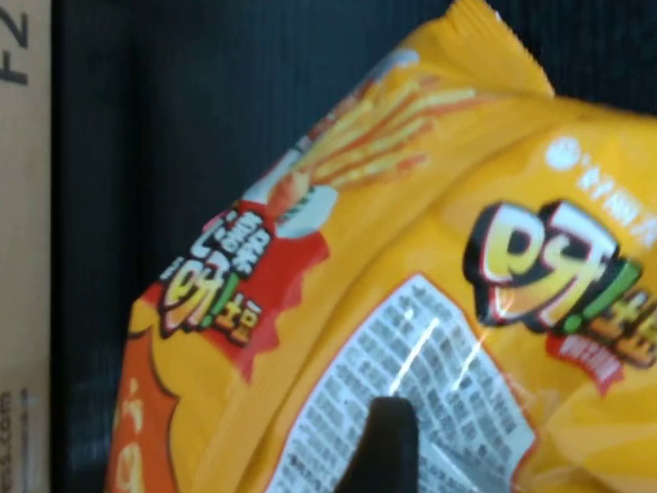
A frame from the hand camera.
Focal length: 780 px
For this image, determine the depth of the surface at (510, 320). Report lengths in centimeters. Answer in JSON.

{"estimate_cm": 12.9}

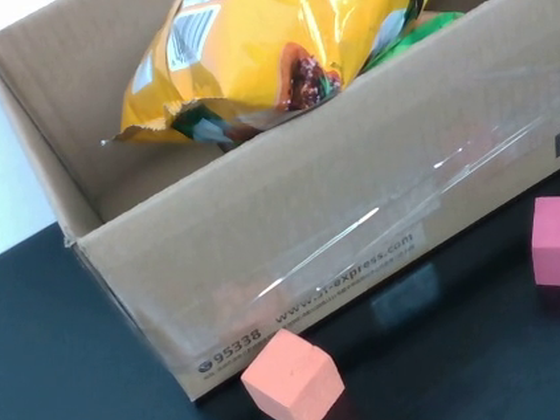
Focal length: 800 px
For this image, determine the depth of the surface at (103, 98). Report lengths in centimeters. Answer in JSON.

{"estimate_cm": 55.5}

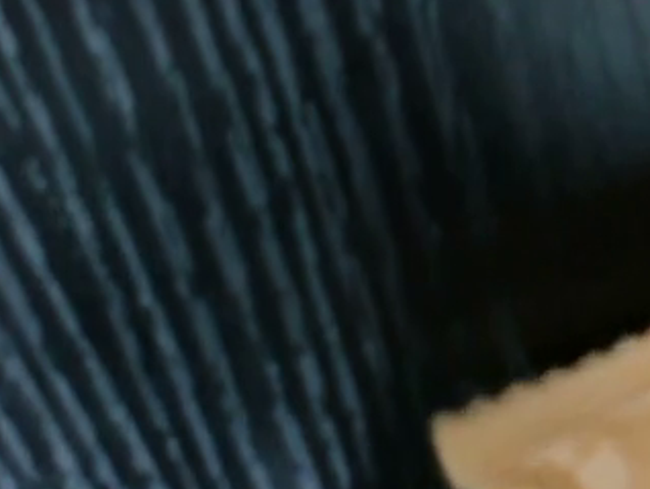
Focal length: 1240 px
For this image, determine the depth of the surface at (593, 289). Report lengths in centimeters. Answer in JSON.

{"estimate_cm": 11.9}

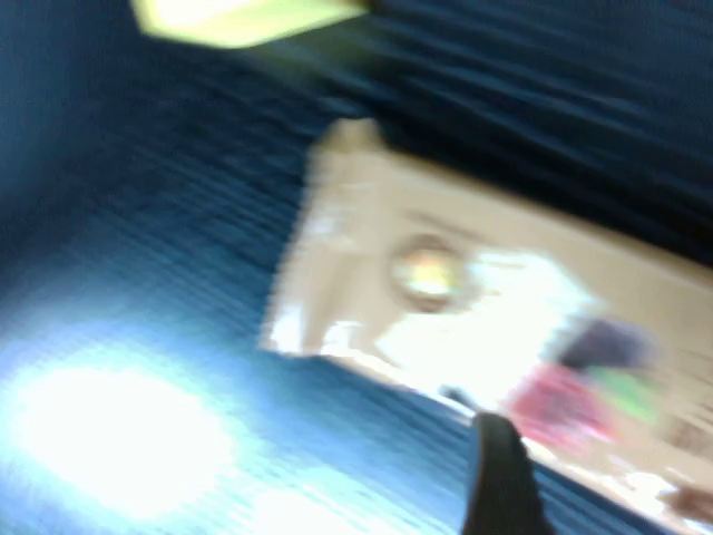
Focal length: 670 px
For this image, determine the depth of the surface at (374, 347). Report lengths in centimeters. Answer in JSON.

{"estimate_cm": 17.4}

